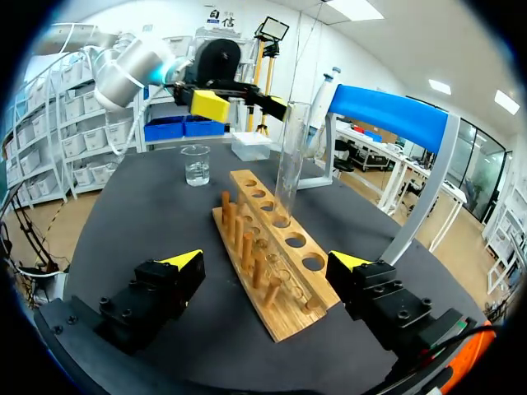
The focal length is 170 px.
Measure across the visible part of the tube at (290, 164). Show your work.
Physical size ≈ 1.9 cm
Endpoints: (280, 163), (300, 166)
Apparent size = √((300 − 280)² + (166 − 163)²) = 20 px
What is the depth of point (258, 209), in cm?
20.5
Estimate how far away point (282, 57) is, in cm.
195.3
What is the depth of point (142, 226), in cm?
25.2
